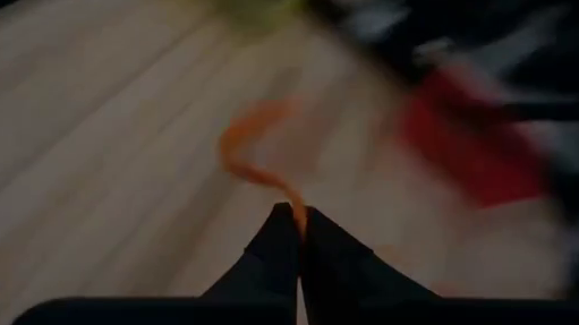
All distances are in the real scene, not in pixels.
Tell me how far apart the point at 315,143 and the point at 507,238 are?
12.13 inches

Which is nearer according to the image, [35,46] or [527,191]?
[35,46]

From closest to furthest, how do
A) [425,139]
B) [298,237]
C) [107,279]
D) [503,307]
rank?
[503,307] < [298,237] < [107,279] < [425,139]

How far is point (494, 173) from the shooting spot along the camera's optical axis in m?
0.470

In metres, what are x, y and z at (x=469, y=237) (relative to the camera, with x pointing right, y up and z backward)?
(0.229, -0.096, -0.481)

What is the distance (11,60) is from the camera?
30.7 cm

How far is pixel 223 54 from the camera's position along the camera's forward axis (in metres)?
0.435

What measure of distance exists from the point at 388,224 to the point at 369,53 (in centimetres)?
27.8

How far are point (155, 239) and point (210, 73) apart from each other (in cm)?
20.3

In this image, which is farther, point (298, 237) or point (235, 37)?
point (235, 37)

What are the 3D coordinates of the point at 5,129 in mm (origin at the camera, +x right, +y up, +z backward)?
(-226, 26, -277)

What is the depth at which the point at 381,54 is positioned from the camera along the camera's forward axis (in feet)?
1.834

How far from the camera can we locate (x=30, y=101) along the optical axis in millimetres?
297

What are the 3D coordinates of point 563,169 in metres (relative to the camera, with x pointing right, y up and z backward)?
(0.431, -0.011, -0.599)

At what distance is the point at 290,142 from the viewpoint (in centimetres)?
41.6

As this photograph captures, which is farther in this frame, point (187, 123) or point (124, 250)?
point (187, 123)

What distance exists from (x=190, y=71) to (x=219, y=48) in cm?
6.0

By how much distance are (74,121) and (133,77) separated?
78mm

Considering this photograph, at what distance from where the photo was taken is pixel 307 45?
0.524m

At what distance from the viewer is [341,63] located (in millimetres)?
541

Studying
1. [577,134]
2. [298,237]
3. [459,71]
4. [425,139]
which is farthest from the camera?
[577,134]

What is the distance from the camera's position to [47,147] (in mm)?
286

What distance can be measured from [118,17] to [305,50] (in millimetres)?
245
